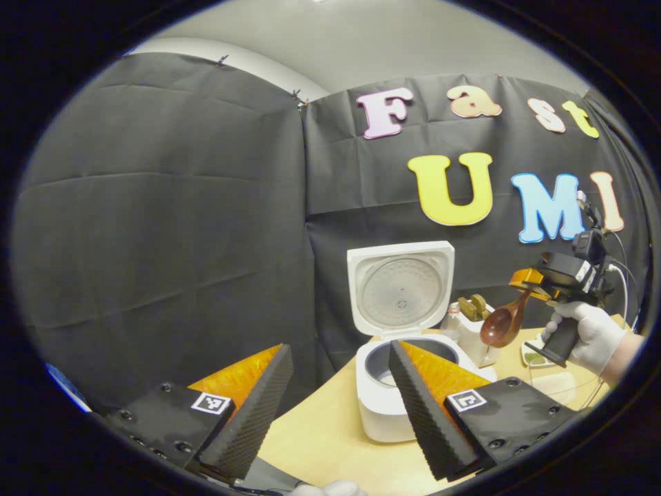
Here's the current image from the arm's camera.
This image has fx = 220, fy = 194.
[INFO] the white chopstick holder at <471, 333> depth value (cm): 46.5
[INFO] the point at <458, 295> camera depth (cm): 80.2
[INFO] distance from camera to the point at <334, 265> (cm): 107.9
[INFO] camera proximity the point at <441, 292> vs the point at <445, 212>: point at <441, 292>
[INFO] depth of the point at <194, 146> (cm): 63.0
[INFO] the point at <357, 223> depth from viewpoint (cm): 101.1
